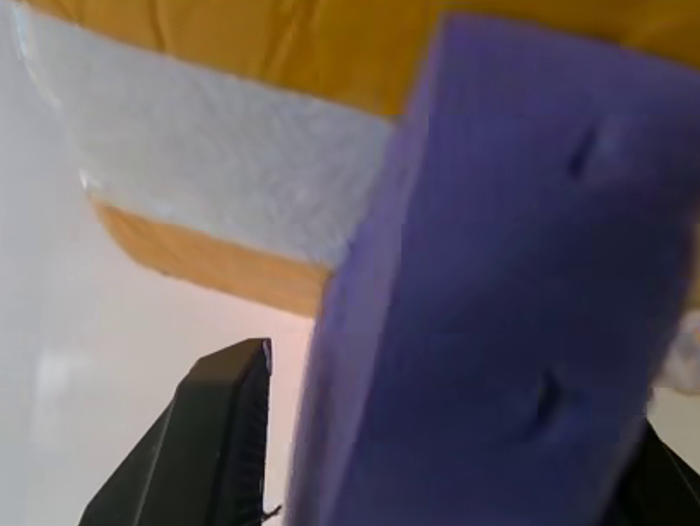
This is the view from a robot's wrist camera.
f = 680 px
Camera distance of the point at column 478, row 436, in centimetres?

Maybe 6.2 cm.

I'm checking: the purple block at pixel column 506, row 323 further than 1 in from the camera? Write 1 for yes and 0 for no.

1

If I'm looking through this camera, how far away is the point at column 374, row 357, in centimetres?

Looks like 6.3 cm.

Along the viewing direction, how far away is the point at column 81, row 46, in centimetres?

It's 7.3 cm away.

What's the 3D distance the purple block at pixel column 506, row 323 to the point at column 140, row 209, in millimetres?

Just about 57 mm.

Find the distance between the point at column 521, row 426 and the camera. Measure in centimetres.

It's roughly 6.2 cm from the lens.

